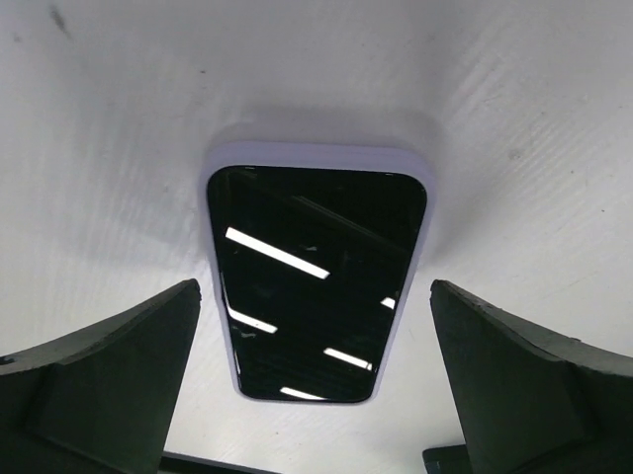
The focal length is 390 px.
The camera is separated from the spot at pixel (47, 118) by 114 millimeters.
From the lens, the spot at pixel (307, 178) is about 118 millimeters away.
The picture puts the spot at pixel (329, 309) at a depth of 159 millimeters.
